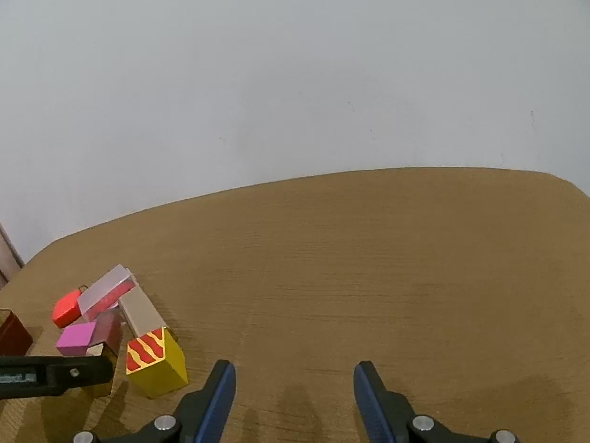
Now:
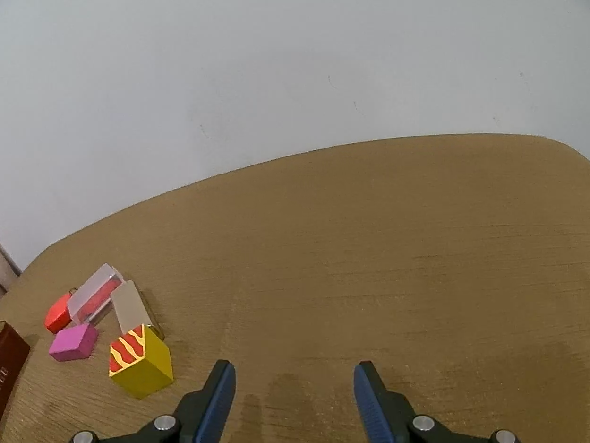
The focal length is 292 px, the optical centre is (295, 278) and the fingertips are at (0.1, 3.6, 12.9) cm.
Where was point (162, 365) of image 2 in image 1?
[178, 367]
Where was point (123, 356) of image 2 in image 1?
[142, 356]
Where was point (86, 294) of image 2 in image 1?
[98, 292]
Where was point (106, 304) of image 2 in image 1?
[117, 304]
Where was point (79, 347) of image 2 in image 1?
[89, 344]
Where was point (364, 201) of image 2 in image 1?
[377, 225]
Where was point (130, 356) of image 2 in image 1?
[149, 356]
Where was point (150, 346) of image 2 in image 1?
[169, 349]
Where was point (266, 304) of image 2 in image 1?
[281, 316]
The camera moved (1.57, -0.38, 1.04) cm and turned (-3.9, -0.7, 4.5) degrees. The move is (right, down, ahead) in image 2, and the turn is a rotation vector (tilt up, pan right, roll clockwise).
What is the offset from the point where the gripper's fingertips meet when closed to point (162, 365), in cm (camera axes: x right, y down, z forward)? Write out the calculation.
Match in image 1: (178, 367)
Lens distortion: too large to triangulate
Depth by eye ≈ 18.0 cm
Right of the camera ≈ -9.2 cm
Down from the camera ≈ 6.0 cm
From the fingertips = (right, down, depth) − fingertips = (-9.2, 6.0, 18.0) − (0.1, 3.6, 12.9) = (-9.3, 2.4, 5.1) cm
Between the fingers? no
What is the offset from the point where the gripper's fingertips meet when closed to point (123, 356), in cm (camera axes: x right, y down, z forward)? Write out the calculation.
Match in image 1: (142, 356)
Lens distortion: too large to triangulate
Depth by eye ≈ 16.7 cm
Right of the camera ≈ -11.6 cm
Down from the camera ≈ 5.2 cm
From the fingertips = (right, down, depth) − fingertips = (-11.6, 5.2, 16.7) − (0.1, 3.6, 12.9) = (-11.7, 1.6, 3.8) cm
Between the fingers? no
